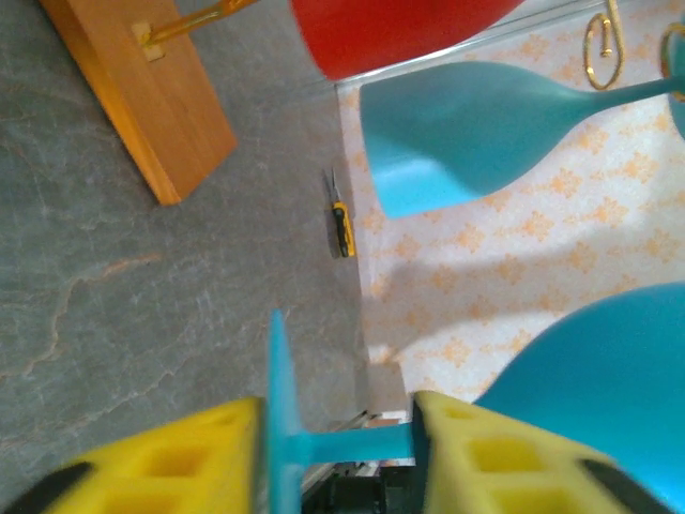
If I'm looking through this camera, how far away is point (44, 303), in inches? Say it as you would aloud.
Nine inches.
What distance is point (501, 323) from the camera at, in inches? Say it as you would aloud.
Thirty-one inches.
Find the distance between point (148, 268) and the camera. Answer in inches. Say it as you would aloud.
Twelve inches.
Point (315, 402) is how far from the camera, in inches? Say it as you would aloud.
Twenty-one inches.
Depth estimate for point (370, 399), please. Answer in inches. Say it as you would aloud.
Thirty-three inches.
